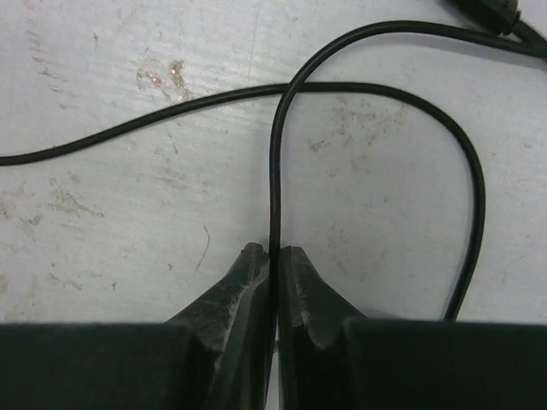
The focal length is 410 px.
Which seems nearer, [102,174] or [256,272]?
[256,272]

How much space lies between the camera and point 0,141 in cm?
15.3

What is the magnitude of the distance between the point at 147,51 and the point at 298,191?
0.238ft

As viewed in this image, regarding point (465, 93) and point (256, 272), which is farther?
point (465, 93)

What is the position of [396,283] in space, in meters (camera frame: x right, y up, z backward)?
(0.047, -0.030, -0.157)

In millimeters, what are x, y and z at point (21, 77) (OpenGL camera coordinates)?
(-90, 46, -148)

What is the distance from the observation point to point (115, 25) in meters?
0.14

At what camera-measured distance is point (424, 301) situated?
0.16 metres

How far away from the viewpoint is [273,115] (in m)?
0.15

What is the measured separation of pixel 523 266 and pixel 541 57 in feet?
0.25

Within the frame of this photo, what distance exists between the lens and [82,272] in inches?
6.32

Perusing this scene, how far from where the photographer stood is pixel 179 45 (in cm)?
14.4

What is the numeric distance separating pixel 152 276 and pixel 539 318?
15.1cm

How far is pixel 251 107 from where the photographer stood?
14.7 centimetres

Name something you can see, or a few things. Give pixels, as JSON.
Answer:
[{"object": "thin black cable", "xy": [376, 90]}]

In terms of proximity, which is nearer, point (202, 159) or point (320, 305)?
point (320, 305)

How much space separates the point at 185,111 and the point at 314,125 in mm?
46

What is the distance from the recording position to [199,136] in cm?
15.0
